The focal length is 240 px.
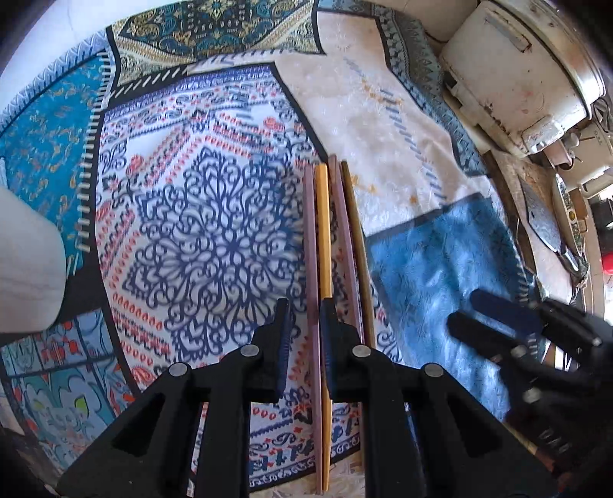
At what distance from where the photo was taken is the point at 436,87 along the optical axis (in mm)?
250

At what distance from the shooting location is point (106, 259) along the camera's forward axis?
107 millimetres

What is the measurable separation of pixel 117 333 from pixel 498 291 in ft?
1.082

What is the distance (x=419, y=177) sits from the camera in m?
0.186

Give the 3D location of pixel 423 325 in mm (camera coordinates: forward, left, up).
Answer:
(152, -86, -58)

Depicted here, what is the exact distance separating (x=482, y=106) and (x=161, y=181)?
0.389 m

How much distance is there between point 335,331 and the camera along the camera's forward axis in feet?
0.298

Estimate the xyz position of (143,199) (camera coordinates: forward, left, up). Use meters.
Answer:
(0.123, 0.106, 0.030)

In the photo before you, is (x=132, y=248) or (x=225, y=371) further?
(x=132, y=248)

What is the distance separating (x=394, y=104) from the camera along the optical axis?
200 millimetres

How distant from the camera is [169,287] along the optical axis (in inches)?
4.61

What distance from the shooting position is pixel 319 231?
14.0 cm

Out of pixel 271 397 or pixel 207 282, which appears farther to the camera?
pixel 207 282

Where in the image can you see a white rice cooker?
(525, 77)

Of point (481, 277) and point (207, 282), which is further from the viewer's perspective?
point (481, 277)

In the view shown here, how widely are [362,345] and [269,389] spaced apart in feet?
0.121

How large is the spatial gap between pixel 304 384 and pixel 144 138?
0.203 meters

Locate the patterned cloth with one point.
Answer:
[199, 215]

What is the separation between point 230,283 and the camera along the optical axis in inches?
5.01
